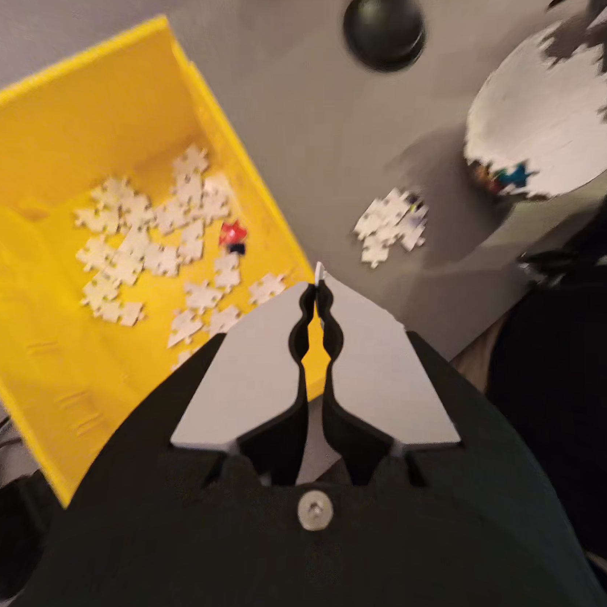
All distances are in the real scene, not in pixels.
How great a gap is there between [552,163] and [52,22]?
20.74 inches

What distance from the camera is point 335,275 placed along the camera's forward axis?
31.2 centimetres

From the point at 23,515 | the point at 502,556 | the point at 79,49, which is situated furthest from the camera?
the point at 79,49

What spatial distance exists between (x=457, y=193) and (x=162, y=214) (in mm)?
313

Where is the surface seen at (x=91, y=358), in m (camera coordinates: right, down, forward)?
(-0.191, 0.049, 0.277)

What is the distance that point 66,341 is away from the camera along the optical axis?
0.862 feet

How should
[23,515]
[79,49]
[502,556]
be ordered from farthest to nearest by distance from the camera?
[79,49]
[23,515]
[502,556]

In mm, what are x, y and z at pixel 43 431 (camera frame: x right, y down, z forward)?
(-176, 87, 209)

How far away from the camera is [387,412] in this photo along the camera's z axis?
0.068m

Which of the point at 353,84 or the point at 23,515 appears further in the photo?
the point at 353,84

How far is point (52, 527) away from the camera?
0.267m

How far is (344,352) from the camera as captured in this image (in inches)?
3.37

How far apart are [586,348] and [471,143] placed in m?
0.208

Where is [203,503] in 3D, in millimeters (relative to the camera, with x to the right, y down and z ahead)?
(-17, 34, 50)

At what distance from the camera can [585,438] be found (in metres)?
0.227

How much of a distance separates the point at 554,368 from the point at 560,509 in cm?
27.9

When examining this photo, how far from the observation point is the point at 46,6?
309 millimetres

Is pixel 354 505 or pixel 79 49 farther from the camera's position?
pixel 79 49

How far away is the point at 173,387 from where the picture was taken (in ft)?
0.254

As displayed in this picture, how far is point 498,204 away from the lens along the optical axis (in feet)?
1.041

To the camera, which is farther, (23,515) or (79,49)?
(79,49)

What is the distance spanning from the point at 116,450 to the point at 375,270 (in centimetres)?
28.4

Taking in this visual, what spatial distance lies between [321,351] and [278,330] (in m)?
0.192
